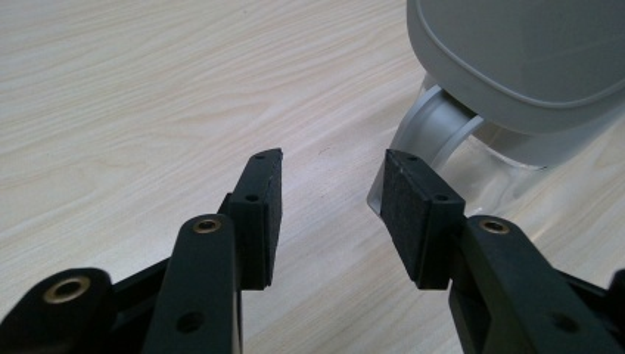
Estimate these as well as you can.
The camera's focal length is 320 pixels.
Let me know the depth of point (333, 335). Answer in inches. Roughly 6.1 inches
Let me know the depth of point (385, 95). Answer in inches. Roughly 10.0 inches
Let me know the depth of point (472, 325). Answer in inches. Roughly 2.7 inches
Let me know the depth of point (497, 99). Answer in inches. Roughly 4.1 inches
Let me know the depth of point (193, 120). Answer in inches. Roughly 9.0 inches
